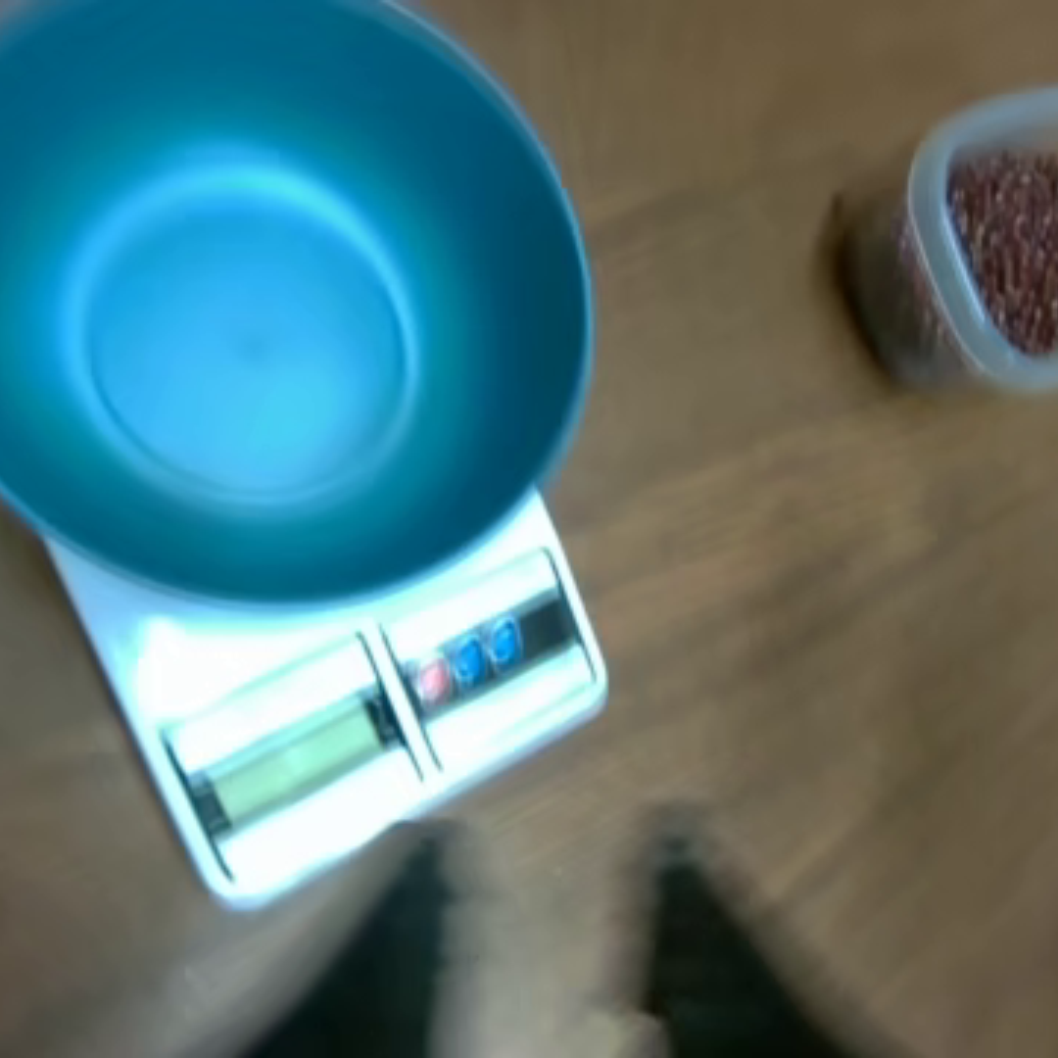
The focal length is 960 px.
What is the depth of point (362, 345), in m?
0.303
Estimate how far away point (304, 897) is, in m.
0.315
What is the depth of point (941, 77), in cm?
49.4
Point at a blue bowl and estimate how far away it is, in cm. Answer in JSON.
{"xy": [239, 254], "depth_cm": 28.9}
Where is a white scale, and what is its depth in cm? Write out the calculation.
Pixel: (321, 718)
Endpoints: (134, 731), (557, 541)
Apparent size = √((557 − 134)² + (731 − 541)²) = 464 px
Physical size ≈ 15.0 cm
Distance = focal length × physical size / apparent size = 960 × 15.0 / 464 = 31.0 cm
